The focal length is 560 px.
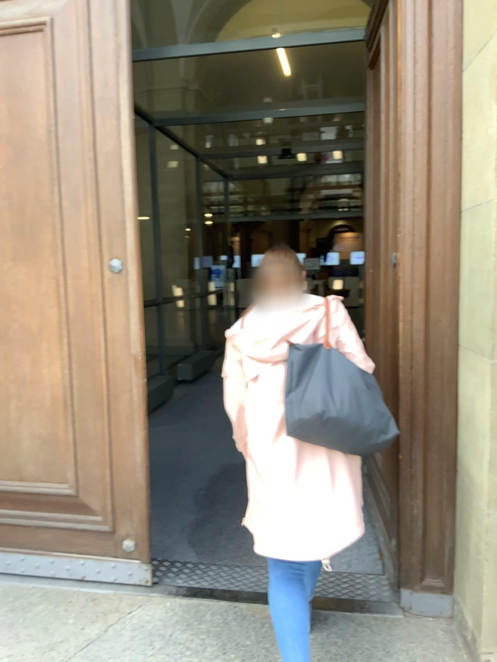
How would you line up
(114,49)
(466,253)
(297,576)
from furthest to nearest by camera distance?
1. (114,49)
2. (466,253)
3. (297,576)

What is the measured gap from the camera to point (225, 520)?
10.9ft

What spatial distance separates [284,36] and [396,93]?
97.0 inches

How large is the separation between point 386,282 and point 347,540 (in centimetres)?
111

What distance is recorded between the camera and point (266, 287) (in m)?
2.10

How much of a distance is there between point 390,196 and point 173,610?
196cm

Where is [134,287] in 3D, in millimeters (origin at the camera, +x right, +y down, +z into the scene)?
(-498, -182, 2414)

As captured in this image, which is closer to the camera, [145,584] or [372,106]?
[145,584]

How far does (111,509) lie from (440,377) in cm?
156

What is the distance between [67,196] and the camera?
2430 millimetres

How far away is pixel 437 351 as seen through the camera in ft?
7.19

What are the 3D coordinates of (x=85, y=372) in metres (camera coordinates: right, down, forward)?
(-0.74, 0.19, 2.50)

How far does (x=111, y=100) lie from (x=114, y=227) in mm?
524

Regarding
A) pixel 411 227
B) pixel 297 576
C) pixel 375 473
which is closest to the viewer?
pixel 297 576

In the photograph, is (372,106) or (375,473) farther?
(372,106)

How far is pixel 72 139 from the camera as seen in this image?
2.40m

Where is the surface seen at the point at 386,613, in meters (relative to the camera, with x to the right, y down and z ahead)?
(0.57, 1.19, 2.33)

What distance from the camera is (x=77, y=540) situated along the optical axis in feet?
8.50

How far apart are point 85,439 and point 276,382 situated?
114 centimetres

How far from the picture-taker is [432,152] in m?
2.11

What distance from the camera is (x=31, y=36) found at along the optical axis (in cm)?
238

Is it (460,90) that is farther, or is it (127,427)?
(127,427)

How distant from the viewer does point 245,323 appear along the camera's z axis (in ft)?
6.38
